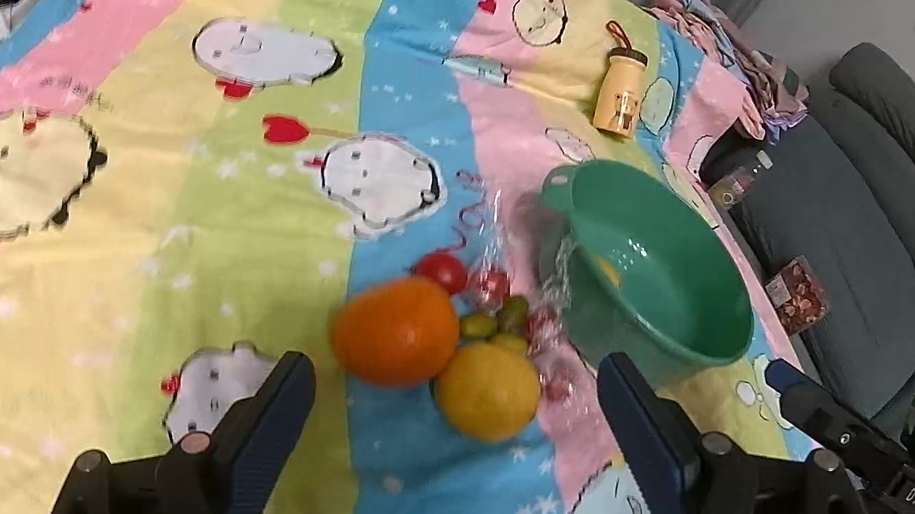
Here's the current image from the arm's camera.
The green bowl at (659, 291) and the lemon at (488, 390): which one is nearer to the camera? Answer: the lemon
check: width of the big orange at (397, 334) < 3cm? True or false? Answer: false
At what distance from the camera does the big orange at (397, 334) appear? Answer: 19.3cm
